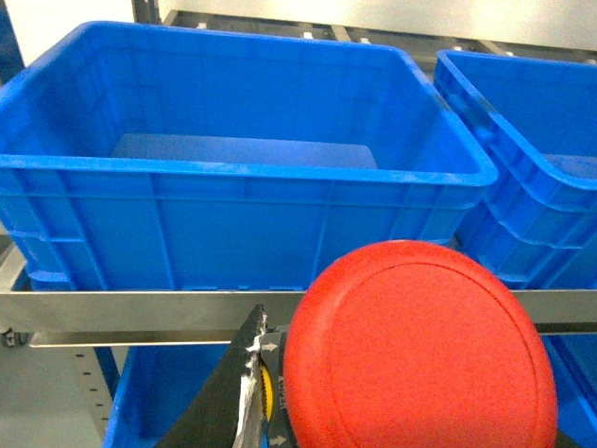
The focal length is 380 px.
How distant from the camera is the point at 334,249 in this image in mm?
342

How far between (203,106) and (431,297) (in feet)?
1.806

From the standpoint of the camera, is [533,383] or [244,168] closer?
[533,383]

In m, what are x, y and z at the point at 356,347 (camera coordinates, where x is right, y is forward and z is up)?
(0.010, 0.066, -0.022)

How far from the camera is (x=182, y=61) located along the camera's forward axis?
1.704 feet

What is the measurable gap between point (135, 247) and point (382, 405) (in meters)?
0.305

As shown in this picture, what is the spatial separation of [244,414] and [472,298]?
0.044m

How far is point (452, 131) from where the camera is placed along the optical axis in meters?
0.377

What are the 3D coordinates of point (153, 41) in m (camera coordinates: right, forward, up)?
(-0.187, 0.501, 0.237)

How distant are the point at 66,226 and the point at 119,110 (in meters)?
0.302

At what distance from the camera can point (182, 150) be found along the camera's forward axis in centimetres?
56.2

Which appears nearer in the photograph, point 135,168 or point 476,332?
point 476,332

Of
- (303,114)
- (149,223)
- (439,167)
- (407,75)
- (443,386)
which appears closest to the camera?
(443,386)

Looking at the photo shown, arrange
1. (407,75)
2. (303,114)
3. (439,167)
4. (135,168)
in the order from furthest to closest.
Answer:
(303,114) > (407,75) > (439,167) > (135,168)

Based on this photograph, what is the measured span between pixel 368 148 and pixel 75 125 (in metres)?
0.407

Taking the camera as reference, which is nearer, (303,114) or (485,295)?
(485,295)

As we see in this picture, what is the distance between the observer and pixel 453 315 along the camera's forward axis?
0.065 m

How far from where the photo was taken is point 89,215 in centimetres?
29.9

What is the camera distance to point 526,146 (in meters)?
0.362

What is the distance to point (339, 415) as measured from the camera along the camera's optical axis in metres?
0.062

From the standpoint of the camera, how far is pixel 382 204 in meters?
0.304

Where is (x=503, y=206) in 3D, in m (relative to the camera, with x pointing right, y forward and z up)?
(0.215, 0.395, 0.018)

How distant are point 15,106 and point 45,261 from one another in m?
0.134
